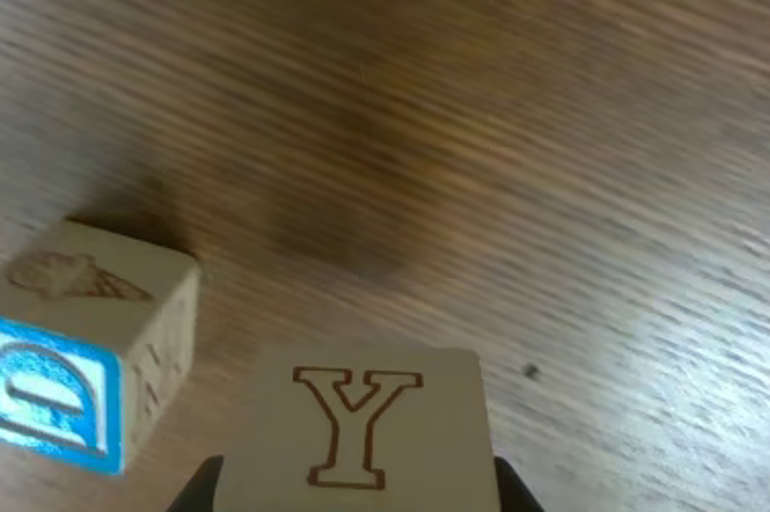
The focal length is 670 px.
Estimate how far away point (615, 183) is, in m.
0.105
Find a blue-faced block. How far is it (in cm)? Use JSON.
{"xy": [74, 324], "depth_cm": 10.5}
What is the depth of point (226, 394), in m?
0.144
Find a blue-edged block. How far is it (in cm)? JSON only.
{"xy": [41, 379], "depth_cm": 10.7}
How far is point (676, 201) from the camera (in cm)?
10.4
